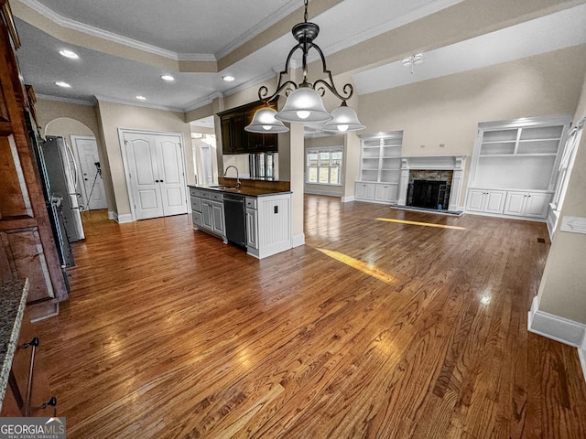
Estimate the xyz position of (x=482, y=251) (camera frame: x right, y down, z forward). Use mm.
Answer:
(3013, 503, 3752)

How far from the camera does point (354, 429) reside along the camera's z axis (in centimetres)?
124

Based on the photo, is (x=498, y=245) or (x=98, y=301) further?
(x=498, y=245)

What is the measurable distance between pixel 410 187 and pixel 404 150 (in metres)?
1.22

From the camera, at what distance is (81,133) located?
659 cm

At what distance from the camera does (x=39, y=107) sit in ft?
15.7

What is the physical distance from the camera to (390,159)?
833 centimetres

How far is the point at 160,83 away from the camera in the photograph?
4195mm

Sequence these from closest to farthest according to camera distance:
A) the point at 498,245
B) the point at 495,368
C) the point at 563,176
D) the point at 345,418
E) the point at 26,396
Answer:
1. the point at 26,396
2. the point at 345,418
3. the point at 495,368
4. the point at 498,245
5. the point at 563,176

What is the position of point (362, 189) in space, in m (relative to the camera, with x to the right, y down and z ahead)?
(2.60, -1.12, 8.86)

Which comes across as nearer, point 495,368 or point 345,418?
point 345,418

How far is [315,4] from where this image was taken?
2.32 m

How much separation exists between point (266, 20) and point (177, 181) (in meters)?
4.81

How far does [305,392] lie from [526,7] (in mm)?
3219

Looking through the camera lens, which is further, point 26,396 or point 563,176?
point 563,176

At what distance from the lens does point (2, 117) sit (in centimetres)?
180

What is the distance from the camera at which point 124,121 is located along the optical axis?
532cm

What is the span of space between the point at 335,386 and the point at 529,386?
1.20 m

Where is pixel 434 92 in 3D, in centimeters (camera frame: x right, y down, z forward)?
(407, -365, 678)

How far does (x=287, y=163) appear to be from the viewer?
3590 millimetres

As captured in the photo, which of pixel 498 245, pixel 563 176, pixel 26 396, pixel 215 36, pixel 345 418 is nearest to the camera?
pixel 26 396

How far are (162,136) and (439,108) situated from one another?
25.0 feet

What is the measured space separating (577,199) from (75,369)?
3.67m
